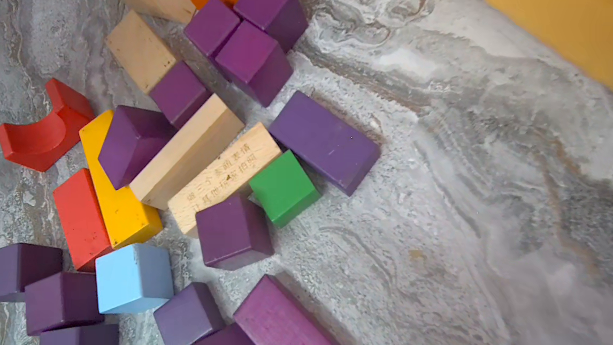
What would you say the width of the green block near (x=284, y=187) is?
=> 3.0 centimeters
depth of the blue block near (x=134, y=270)
=> 20.2 centimeters
